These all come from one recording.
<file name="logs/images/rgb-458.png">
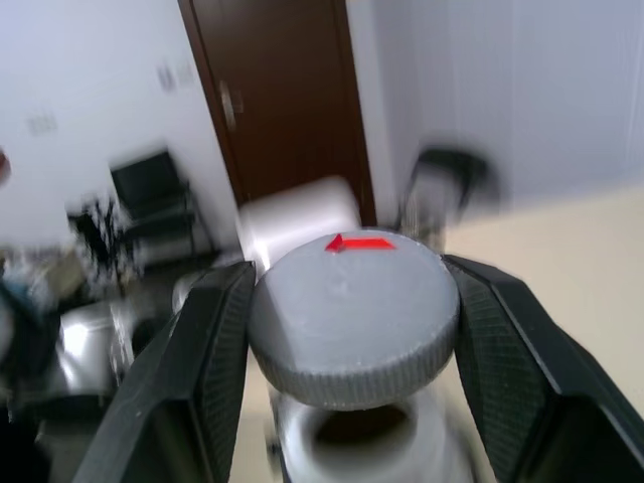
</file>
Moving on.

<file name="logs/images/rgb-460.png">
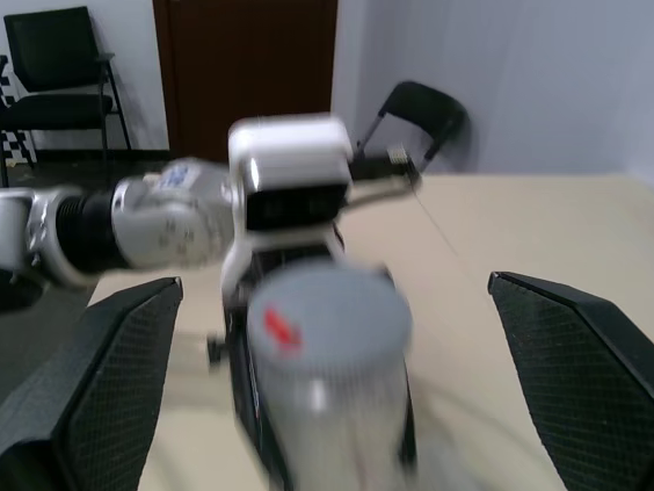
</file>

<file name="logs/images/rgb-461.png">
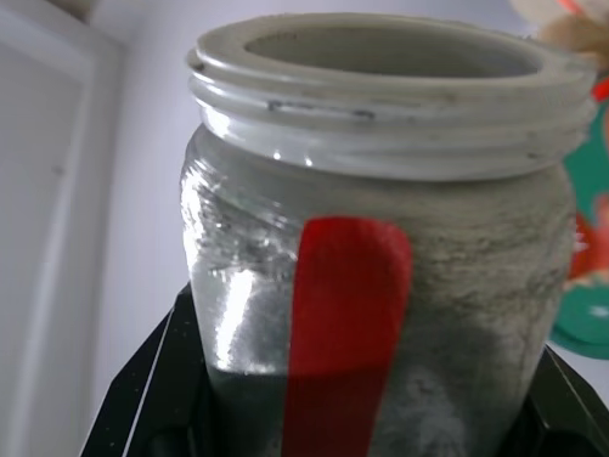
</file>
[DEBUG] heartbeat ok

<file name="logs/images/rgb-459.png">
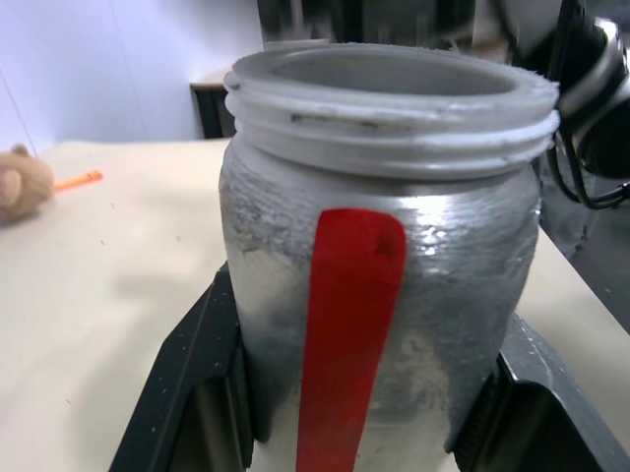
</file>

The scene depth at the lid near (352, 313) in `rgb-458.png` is 8.2cm.
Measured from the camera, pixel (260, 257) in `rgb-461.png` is 5.6cm away.
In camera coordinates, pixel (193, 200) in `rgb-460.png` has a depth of 26.6cm.
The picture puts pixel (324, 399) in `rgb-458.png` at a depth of 7.6cm.
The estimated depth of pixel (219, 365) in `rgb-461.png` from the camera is 6.0cm.
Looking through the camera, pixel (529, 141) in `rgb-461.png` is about 5.6cm away.
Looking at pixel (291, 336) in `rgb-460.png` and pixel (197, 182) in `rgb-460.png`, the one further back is pixel (197, 182) in `rgb-460.png`.
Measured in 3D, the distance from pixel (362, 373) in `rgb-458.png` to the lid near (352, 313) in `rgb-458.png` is 1.4cm.
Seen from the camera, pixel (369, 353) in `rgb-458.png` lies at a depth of 7.4cm.
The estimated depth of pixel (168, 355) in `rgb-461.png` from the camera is 6.6cm.
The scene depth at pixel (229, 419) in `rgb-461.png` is 6.3cm.
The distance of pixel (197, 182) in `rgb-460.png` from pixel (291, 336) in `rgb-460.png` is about 17.8cm.
